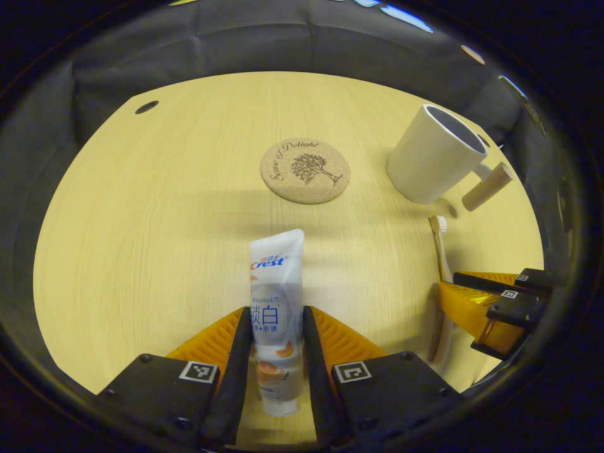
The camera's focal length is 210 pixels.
- the surface at (307, 201) depth: 191 mm.
- camera range to the surface at (253, 184): 195 mm.
- lens-to-surface at (173, 173) distance: 190 mm.
- farther from lens, the surface at (352, 87) or the surface at (215, 194): The surface at (352, 87).
- further back: the surface at (435, 295) or the surface at (133, 308): The surface at (435, 295).
- the surface at (435, 295) to the surface at (133, 308) dist: 301 mm.
